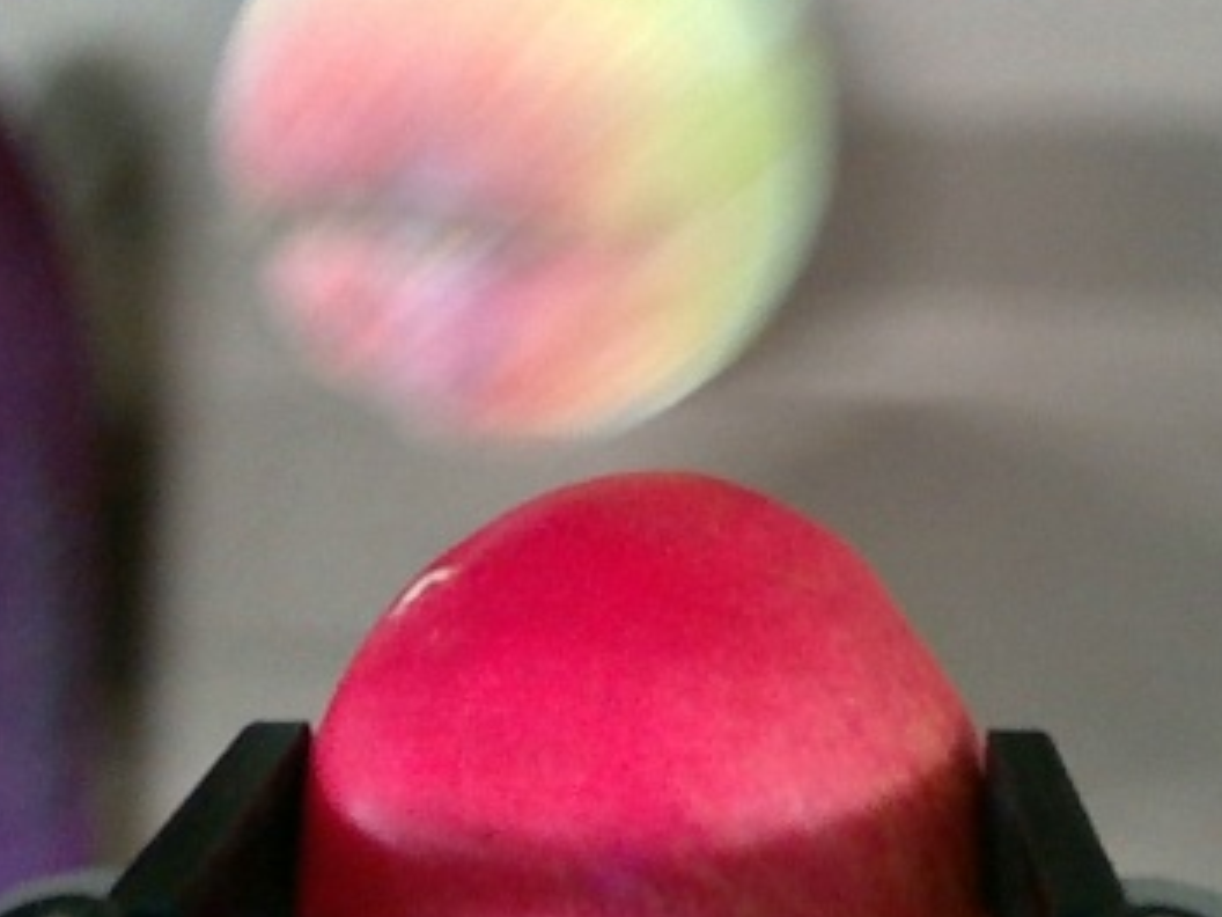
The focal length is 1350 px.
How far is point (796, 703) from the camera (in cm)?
13.0
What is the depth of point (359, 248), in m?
0.171
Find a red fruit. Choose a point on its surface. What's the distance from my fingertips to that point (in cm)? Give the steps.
Where the fingertips would meet: at (659, 776), depth ≈ 16.4 cm
Red fruit: at (643, 852), depth ≈ 12.1 cm
Ahead = object depth − fingertip depth = 12.1 − 16.4 = -4.3 cm
Right of the fingertips ≈ 0.1 cm
Down from the fingertips ≈ -0.9 cm
Distance = √(ahead² + right² + down²) = √((-4.3)² + 0.1² + (-0.9)²) = 4.4 cm
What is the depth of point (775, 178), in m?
0.178
